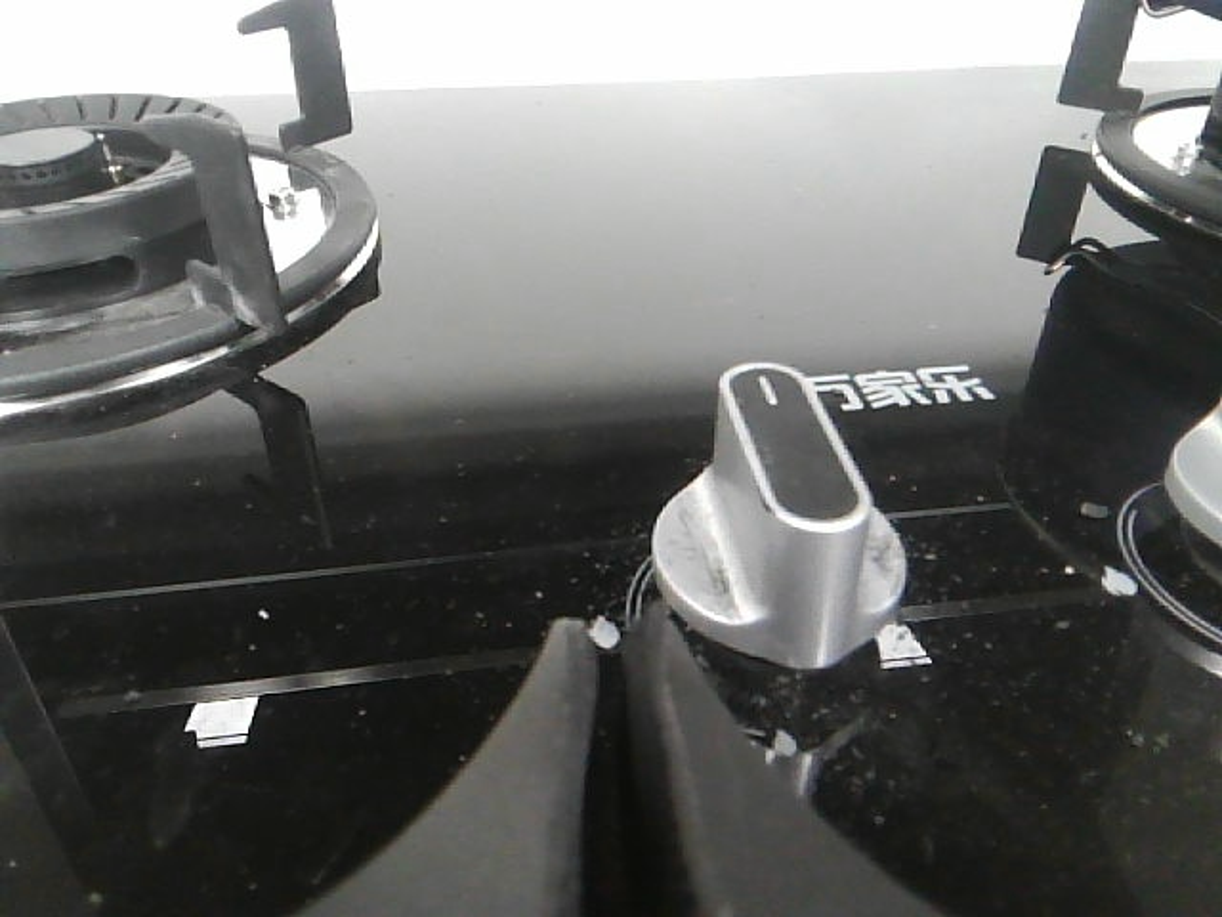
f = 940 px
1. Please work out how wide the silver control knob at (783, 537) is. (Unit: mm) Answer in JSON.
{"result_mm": 38}
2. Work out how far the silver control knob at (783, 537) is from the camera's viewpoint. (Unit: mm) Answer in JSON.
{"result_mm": 134}
